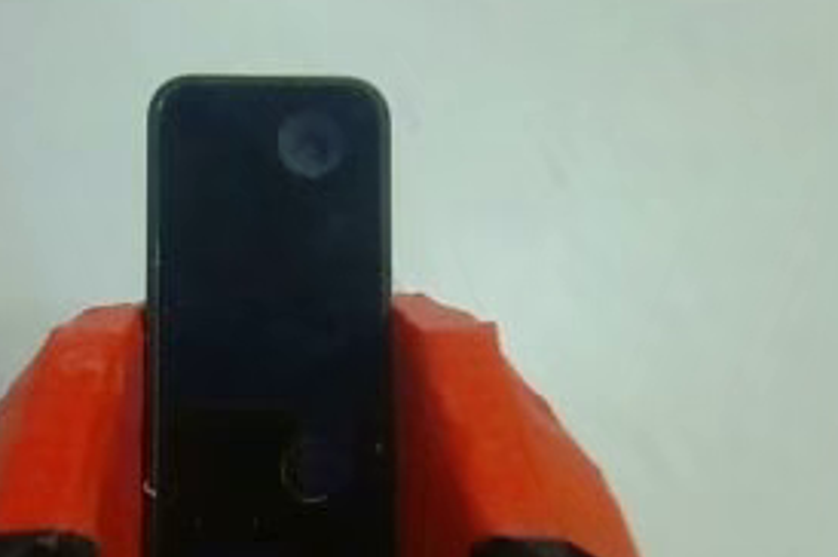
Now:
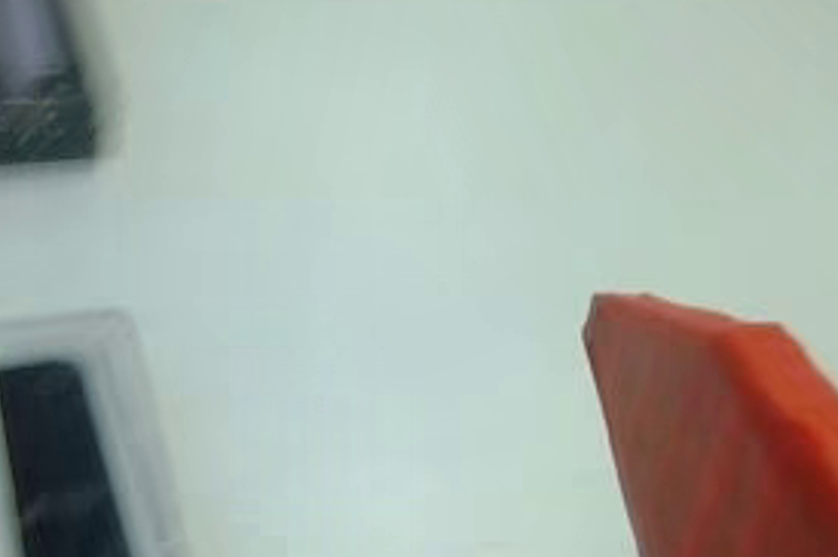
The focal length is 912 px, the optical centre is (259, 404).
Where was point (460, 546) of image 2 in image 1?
hidden
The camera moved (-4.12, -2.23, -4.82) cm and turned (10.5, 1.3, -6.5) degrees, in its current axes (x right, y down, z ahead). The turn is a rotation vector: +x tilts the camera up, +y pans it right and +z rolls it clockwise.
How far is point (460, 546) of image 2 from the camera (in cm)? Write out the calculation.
In image 1: hidden, so can't triangulate
Depth by eye ≈ 26.4 cm
